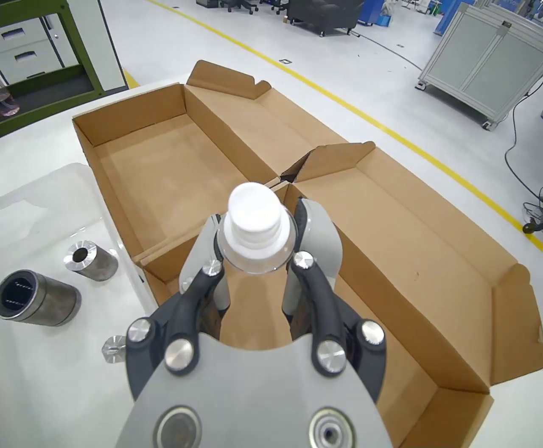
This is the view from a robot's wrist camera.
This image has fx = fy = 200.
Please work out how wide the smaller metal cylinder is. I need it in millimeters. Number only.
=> 39
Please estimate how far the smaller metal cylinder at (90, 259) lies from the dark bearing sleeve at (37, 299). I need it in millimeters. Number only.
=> 60
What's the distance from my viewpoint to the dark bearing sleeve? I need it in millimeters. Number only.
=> 194
